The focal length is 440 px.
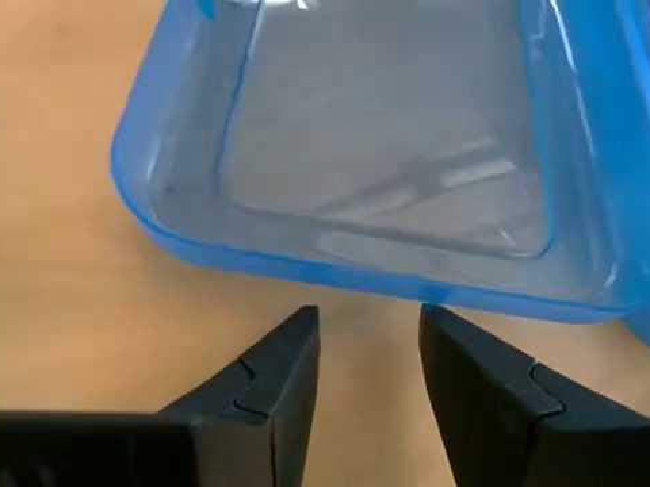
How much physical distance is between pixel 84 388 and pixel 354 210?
83 millimetres

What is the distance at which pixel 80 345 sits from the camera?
9.3 cm

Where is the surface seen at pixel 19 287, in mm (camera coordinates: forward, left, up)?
(94, 67, -10)

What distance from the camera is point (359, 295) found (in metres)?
0.120

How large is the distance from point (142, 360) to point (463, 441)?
0.225 feet

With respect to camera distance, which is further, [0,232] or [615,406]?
[0,232]

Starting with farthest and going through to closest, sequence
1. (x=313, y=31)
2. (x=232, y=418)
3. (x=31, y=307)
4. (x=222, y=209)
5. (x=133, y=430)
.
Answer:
(x=313, y=31)
(x=222, y=209)
(x=31, y=307)
(x=232, y=418)
(x=133, y=430)

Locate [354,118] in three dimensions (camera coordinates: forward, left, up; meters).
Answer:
(0.142, -0.009, 0.040)

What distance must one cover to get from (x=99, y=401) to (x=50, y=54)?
9.3cm

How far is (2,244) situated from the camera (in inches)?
3.78

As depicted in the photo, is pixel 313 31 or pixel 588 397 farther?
pixel 313 31

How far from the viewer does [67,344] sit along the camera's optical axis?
9.3 cm

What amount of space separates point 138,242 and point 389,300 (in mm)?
67

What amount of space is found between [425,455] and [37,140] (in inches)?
4.95

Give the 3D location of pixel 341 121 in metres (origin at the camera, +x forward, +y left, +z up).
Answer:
(0.140, -0.005, 0.039)

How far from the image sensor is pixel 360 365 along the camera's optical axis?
113 mm

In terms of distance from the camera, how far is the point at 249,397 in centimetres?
6.2

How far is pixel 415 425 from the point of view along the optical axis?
11.2 cm

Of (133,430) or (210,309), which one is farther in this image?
(210,309)

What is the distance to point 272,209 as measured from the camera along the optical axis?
0.410 ft

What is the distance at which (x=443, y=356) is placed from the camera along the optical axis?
85 mm

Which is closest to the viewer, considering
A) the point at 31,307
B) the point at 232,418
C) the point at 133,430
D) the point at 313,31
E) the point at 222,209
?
the point at 133,430

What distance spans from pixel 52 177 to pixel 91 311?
0.036 m
